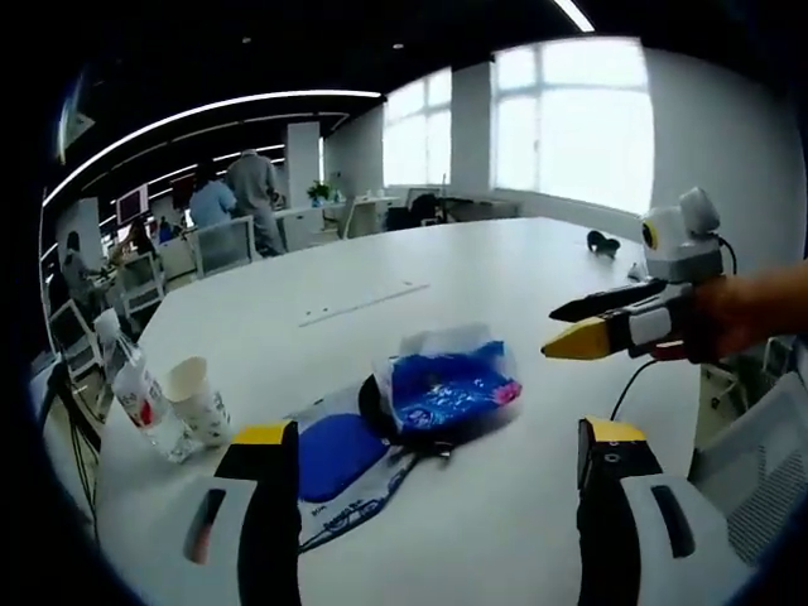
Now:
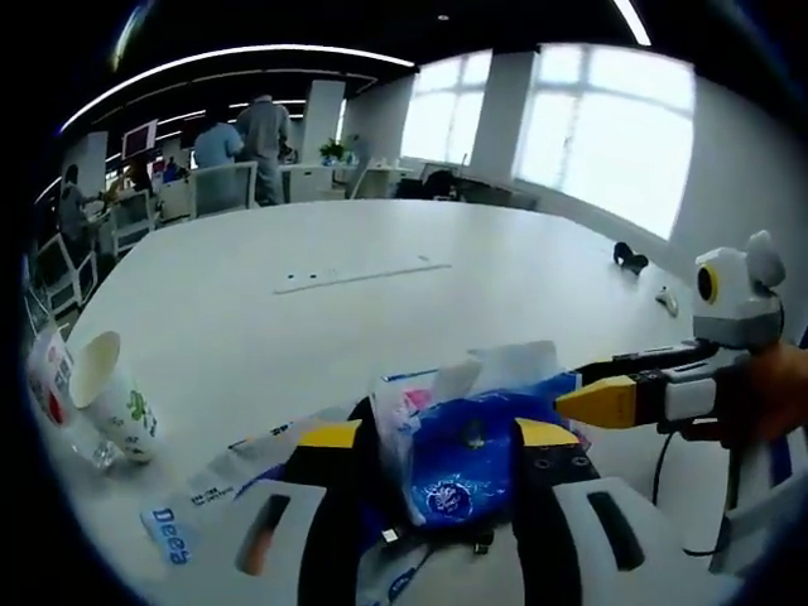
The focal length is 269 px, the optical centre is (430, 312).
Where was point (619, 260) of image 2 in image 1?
[593, 247]
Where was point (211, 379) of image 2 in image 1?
[265, 384]
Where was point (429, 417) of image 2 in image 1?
[398, 365]
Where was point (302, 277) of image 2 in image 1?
[317, 311]
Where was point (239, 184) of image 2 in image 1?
[238, 238]
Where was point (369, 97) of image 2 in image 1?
[344, 133]
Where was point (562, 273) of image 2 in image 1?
[530, 271]
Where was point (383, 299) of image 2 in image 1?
[379, 317]
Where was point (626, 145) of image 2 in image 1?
[592, 134]
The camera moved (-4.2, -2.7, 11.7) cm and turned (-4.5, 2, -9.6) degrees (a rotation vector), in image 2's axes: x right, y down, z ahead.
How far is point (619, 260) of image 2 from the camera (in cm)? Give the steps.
Same point in image 1: (593, 247)
Lens distortion: too large to triangulate
Depth ≈ 83.6 cm
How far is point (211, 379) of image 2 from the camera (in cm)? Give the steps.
Same point in image 1: (265, 384)
Lens distortion: too large to triangulate
Depth ≈ 17.6 cm
